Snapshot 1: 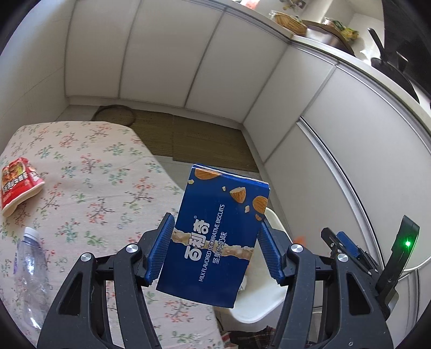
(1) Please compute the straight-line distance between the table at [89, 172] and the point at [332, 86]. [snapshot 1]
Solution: 79.9 cm
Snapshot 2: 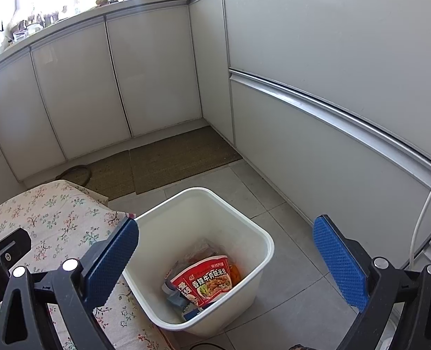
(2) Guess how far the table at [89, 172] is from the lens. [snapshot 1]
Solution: 26.7 cm
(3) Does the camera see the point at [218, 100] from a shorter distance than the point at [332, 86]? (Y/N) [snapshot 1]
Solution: N
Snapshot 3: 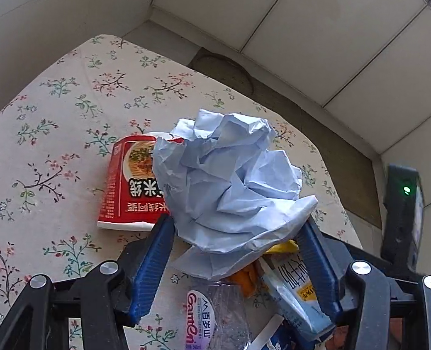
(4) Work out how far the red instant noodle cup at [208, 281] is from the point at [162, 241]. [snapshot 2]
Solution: 12.7 cm
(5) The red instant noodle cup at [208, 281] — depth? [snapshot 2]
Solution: 40.4 cm
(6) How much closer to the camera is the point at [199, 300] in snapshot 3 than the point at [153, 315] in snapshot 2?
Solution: 3.8 cm
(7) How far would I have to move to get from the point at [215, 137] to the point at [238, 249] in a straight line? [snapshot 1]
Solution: 91.5 cm
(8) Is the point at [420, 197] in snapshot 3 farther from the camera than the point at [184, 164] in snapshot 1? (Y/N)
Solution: N
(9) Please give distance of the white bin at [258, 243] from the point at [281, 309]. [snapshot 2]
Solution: 25.4 cm
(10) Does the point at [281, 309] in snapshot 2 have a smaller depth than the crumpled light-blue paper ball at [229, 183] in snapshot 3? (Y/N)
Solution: N
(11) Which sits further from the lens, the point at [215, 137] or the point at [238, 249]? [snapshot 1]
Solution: the point at [215, 137]
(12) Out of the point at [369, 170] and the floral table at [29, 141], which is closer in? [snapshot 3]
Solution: the floral table at [29, 141]
